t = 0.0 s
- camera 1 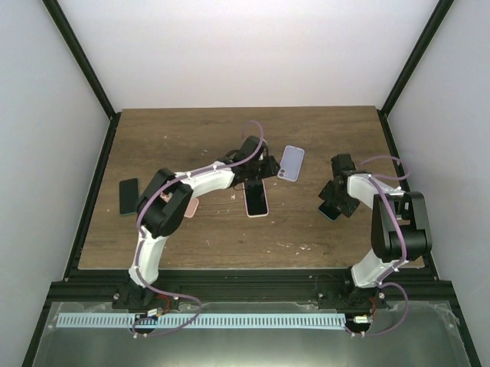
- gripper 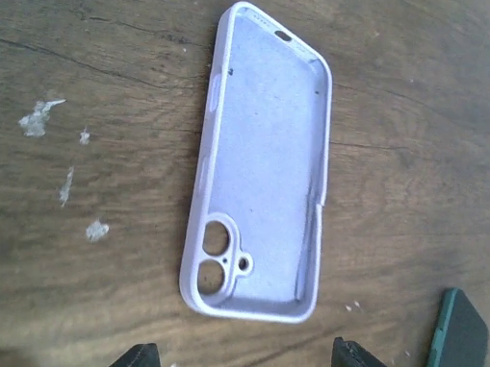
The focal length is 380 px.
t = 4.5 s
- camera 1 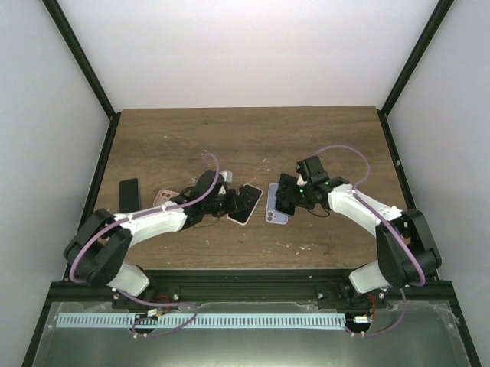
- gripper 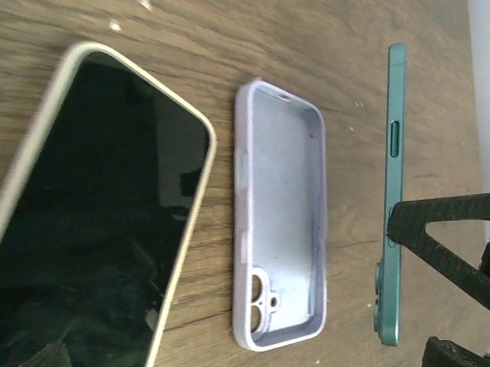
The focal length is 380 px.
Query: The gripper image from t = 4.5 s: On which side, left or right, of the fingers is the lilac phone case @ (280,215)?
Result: right
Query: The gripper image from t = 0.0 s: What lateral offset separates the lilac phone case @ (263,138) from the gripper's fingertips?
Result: right: 1.0 cm
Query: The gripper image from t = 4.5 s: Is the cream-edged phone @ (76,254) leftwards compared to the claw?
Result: yes
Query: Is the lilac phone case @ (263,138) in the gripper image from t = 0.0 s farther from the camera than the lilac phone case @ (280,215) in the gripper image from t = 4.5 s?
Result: no
